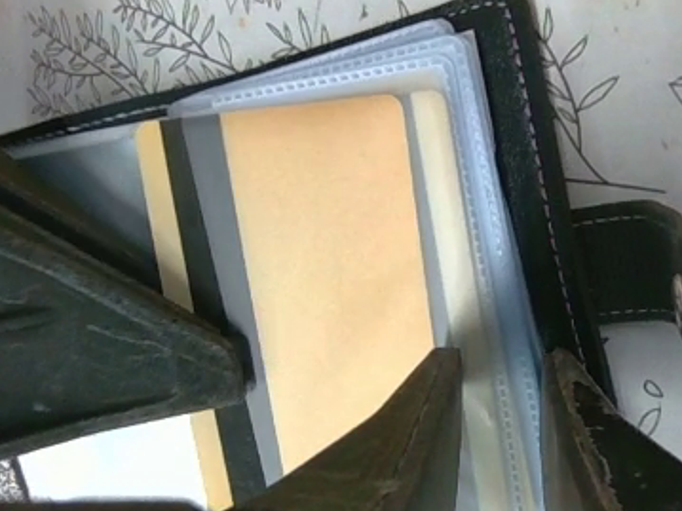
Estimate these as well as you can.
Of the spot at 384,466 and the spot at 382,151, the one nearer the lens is the spot at 384,466.
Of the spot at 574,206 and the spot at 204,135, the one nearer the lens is the spot at 574,206.
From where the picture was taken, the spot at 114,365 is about 17 centimetres away.
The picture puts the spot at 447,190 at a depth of 15 centimetres.
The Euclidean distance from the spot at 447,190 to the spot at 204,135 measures 5 centimetres.
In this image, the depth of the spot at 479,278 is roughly 15 centimetres.
